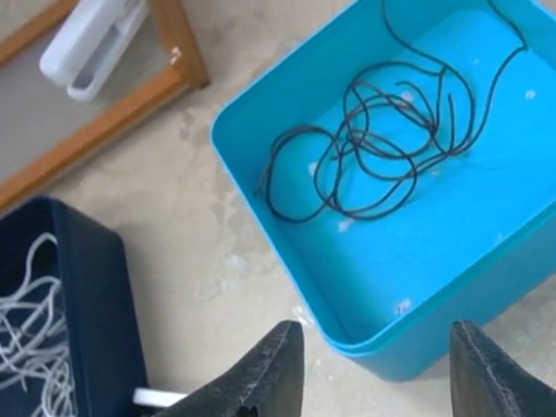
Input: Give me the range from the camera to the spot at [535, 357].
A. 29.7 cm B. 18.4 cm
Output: A
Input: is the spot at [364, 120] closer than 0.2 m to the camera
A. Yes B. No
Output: B
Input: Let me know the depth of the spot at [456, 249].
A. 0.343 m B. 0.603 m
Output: A
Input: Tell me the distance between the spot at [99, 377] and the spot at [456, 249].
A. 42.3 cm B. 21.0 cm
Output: B
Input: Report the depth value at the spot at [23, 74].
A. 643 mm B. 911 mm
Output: A
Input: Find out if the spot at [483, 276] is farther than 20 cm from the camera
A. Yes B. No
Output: A
